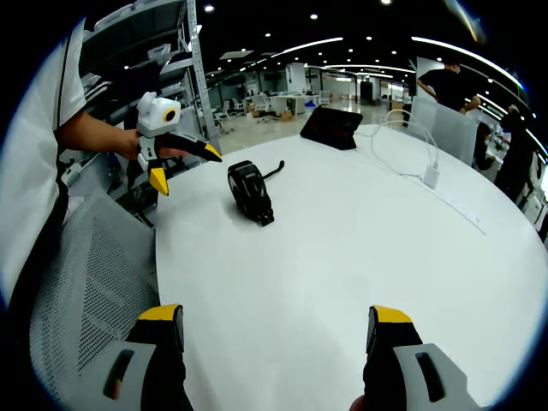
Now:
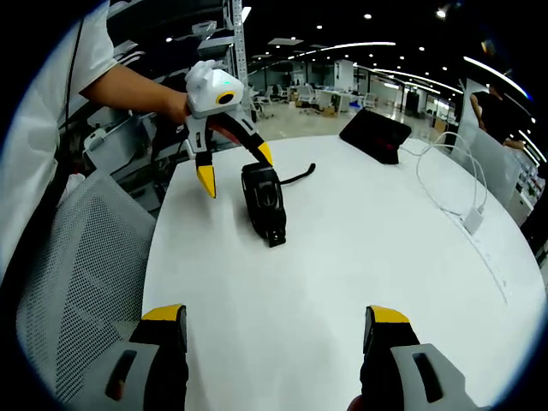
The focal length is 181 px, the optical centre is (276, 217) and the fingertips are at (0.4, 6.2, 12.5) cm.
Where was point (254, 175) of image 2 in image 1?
[240, 171]
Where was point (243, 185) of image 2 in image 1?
[231, 182]
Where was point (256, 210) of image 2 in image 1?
[245, 199]
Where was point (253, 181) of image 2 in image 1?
[240, 176]
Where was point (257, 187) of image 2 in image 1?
[244, 179]
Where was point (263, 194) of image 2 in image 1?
[250, 184]
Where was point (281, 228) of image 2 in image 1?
[268, 210]
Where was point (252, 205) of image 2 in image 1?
[241, 197]
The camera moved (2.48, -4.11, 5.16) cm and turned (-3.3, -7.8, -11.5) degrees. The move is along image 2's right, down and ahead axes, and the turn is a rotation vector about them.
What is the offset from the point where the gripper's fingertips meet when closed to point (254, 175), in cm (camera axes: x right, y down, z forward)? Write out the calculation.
Same point in image 1: (240, 171)
Lens distortion: small
Corrected for the turn = (240, 171) rotated by (3.3, 7.8, 11.5) degrees = (275, 157)
Parallax in x = 275 - 254 = 21 px
Pixels from centre = 275 - 276 = -1 px
Depth = (focal length * move right - pixels from centre * move ahead) / parallax = (181 * 2.48 - (-1) * 5.16) / 21 = (448.88 - (-5.16)) / 21 = 454.04 / 21 = 21.6 cm
Right of the camera ≈ -2.7 cm
Down from the camera ≈ -5.2 cm
Offset = (right, down, depth) - fingertips = (-2.7, -5.2, 21.6) - (0.4, 6.2, 12.5) = (-3.1, -11.4, 9.1) cm
Would closing now pinch that exact spot? no
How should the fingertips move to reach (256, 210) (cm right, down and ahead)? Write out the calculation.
Same point in image 1: (245, 199)
Lens distortion: small
Corrected for the turn = (245, 199) rotated by (3.3, 7.8, 11.5) degrees = (275, 185)
Parallax in y = 185 - 210 = -25 px
Pixels from centre = 185 - 217 = -32 px
Depth = (focal length * move down - pixels from centre * move ahead) / parallax = (181 * (-4.11) - (-32) * 5.16) / (-25) = (-743.91 - (-165.12)) / (-25) = -578.79 / (-25) = 23.2 cm
Right of the camera = (x - centre x) * depth / focal length = (256 - 276) * 23.2 / 181 = -2.6 cm
Down from the camera = (y - centre y) * depth / focal length = (210 - 217) * 23.2 / 181 = -0.9 cm
Offset = (right, down, depth) - fingertips = (-2.6, -0.9, 23.2) - (0.4, 6.2, 12.5) = (-3.0, -7.1, 10.7) cm
Would closing now pinch that exact spot? no
